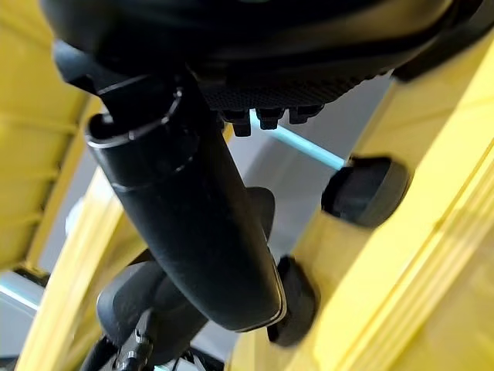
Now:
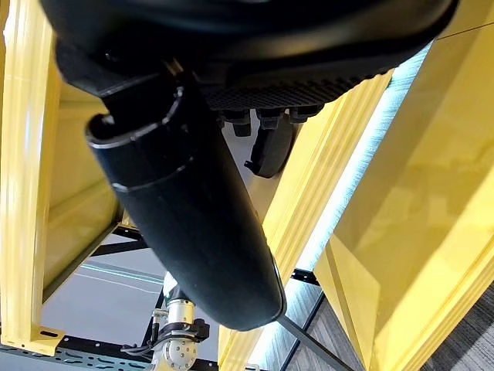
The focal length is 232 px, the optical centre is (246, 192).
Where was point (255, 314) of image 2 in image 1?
on the gripper
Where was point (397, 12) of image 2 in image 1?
on the gripper
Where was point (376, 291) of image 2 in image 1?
out of view
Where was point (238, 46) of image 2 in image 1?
on the gripper
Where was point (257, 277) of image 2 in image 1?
on the gripper
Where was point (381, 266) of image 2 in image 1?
out of view
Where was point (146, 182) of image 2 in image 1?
on the gripper
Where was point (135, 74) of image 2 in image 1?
on the gripper
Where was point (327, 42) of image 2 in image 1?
on the gripper
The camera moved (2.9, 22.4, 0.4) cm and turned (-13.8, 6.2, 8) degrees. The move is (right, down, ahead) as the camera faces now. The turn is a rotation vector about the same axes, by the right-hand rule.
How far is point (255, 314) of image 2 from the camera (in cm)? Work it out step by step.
Same point in image 1: it moves with the camera, so can't triangulate
Estimated depth ≈ 8.3 cm
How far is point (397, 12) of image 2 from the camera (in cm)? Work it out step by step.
Same point in image 1: it moves with the camera, so can't triangulate
Estimated depth ≈ 4.6 cm
